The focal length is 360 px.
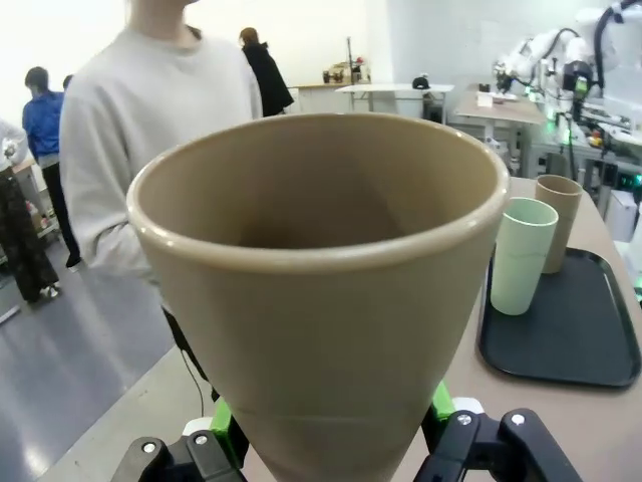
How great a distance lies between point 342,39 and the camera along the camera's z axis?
418.2cm

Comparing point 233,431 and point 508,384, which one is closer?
point 233,431

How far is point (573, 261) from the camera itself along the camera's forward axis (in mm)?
573

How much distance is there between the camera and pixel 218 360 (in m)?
0.065

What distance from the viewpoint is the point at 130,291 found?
221.0 centimetres

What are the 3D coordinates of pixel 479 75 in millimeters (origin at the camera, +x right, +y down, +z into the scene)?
(2219, -2330, 4301)

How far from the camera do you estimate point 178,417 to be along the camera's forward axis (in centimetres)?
133.3

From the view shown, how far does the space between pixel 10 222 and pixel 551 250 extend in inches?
113.61

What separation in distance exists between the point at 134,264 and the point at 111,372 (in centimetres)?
147.6

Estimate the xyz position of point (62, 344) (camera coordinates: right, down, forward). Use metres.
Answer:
(-1.574, 0.614, 1.776)

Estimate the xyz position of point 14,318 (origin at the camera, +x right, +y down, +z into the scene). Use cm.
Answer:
(-231.7, 56.3, 201.5)

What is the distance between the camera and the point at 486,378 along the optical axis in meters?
0.403

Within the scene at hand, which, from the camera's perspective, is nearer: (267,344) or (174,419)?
(267,344)

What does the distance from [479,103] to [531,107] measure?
18.64 inches

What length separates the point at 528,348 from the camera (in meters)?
0.426

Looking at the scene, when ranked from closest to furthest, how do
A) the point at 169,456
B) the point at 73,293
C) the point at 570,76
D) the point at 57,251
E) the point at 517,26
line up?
the point at 169,456 → the point at 570,76 → the point at 73,293 → the point at 57,251 → the point at 517,26

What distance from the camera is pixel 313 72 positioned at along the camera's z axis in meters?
4.532

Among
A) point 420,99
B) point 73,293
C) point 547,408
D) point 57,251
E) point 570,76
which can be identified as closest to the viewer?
point 547,408

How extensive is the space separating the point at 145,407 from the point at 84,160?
51.71 inches

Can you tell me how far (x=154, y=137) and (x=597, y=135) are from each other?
2547 millimetres

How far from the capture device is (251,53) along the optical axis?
3544 millimetres

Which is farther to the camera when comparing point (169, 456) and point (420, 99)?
point (420, 99)

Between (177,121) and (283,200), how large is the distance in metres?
0.516
